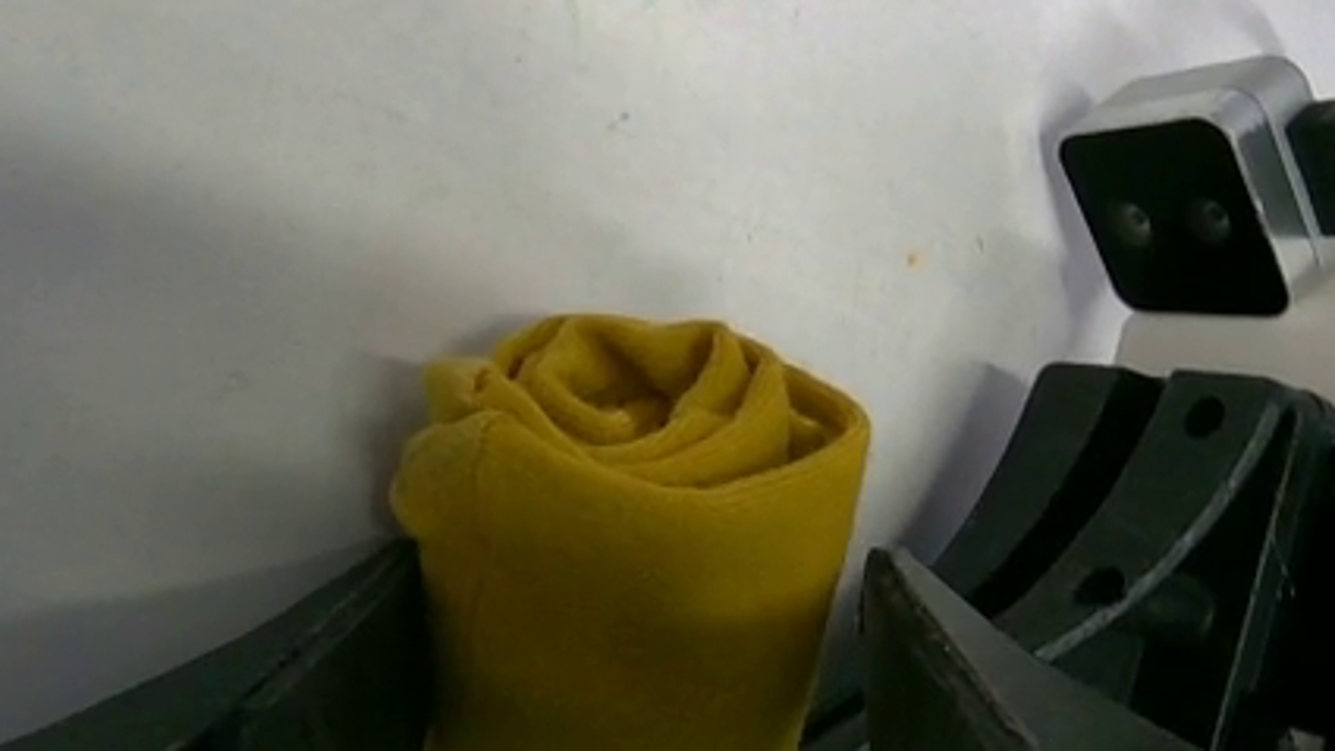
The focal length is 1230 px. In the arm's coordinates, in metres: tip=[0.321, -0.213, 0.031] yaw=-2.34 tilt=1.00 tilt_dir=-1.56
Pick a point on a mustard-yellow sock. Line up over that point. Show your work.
Mustard-yellow sock: pixel (623, 494)
Going straight down, the gripper lands at: (644, 568)
Error right in the picture ~ -0.017 m
Error up in the picture ~ 0.017 m
Picture right, in the arm's axes = (cos(yaw), sin(yaw)) = (cos(-2.34), sin(-2.34)) = (-0.696, -0.718)
Picture up, in the arm's axes = (-sin(yaw), cos(yaw)) = (0.718, -0.696)
Move = error right * picture right + error up * picture up = -0.017 * (-0.696, -0.718) + 0.017 * (0.718, -0.696) = (0.024, 0.000) m
Target = tip + move = (0.321, -0.213) + (0.024, 0.000) = (0.345, -0.213) m
Length of the move = sqrt(0.024**2 + 0.000**2) = 0.024 m
Lined up to begin with (within 0.02 m)? 0.024 >= 0.02, so no
